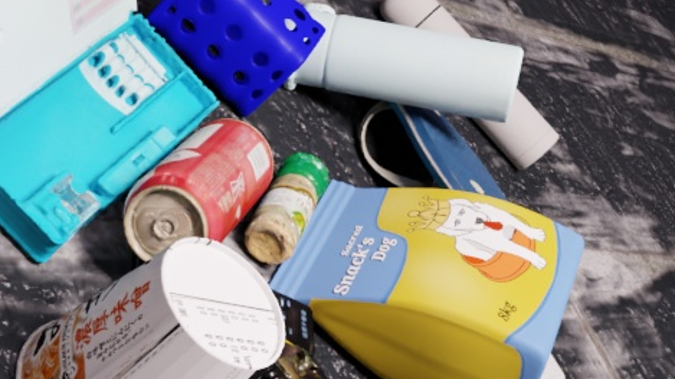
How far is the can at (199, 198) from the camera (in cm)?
90.2
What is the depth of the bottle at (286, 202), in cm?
100.7
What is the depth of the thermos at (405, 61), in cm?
113.2
